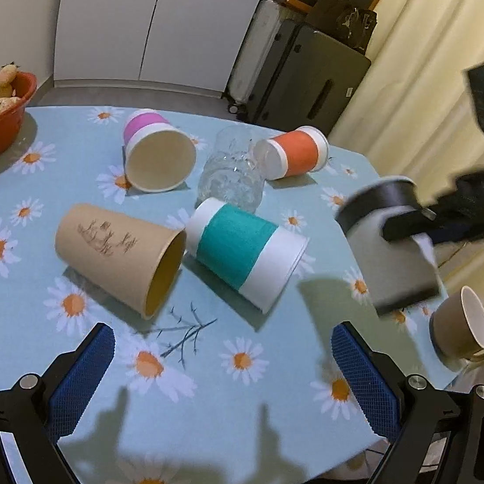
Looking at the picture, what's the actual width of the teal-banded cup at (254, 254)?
Roughly 5.7cm.
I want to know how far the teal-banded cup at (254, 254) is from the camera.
Roughly 19.8cm.
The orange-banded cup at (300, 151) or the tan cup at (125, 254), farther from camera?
The orange-banded cup.
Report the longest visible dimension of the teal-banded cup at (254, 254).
Roughly 9.0cm.
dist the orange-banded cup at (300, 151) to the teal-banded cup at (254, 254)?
Roughly 20.5cm.
